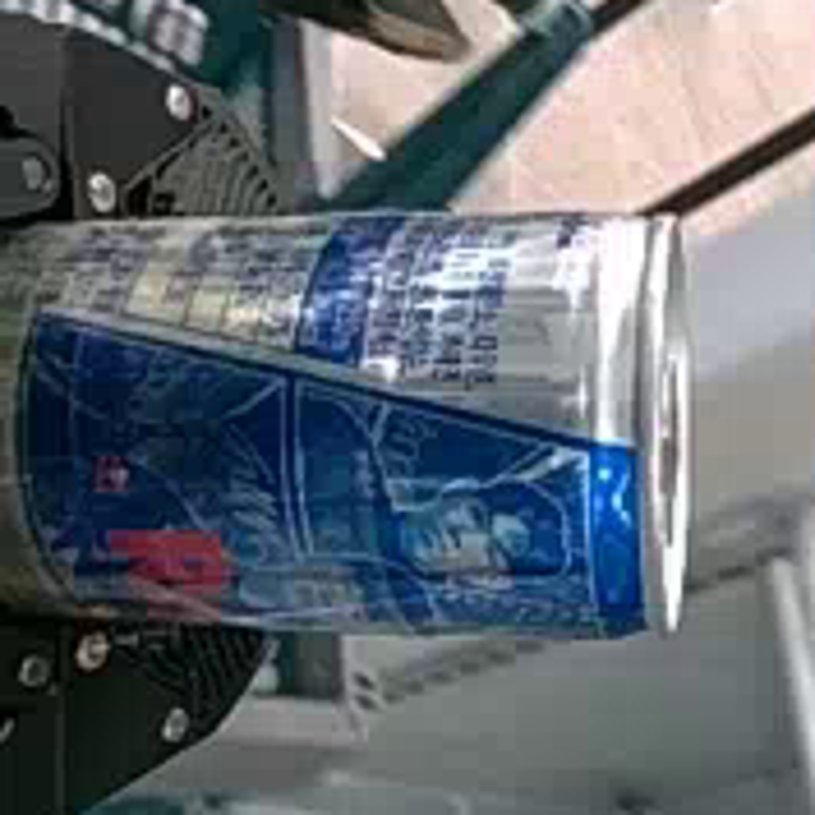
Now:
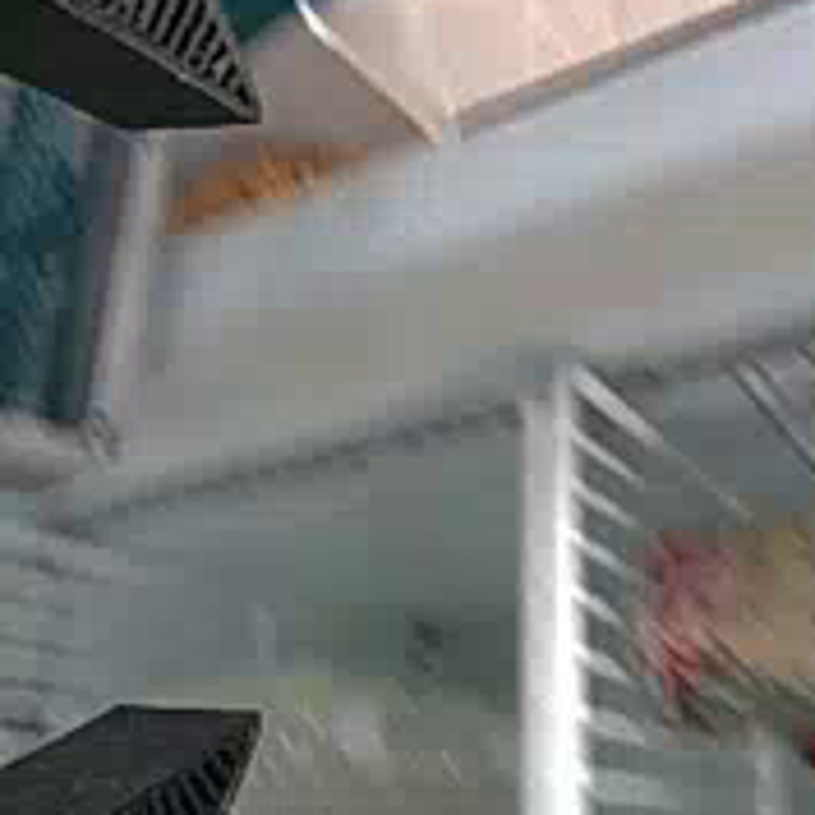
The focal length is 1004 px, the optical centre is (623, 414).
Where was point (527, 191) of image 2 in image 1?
[750, 325]
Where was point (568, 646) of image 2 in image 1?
out of view
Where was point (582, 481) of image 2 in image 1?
out of view
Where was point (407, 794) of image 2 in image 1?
out of view
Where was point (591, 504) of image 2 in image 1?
out of view
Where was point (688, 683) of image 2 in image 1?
out of view
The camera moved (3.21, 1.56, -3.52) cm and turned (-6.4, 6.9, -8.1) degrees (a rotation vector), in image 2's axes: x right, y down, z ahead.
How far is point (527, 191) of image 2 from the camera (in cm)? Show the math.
In image 1: (750, 325)
Lens distortion: small
Without the rotation = (750, 325) rotated by (6.4, -6.9, 8.1) degrees = (649, 222)
Shift in x = 649 − 527 = 122 px
Pixels from centre = 649 − 623 = 26 px
Depth = (focal length × move right − pixels from centre × move ahead) / shift = (1004 × 3.21 − 26 × (-3.52)) / 122 = (3222.84 − (-91.52)) / 122 = 3314.36 / 122 = 27.2 cm
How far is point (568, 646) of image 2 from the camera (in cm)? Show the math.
In image 1: out of view, so can't triangulate
Depth by eye ≈ 26.9 cm
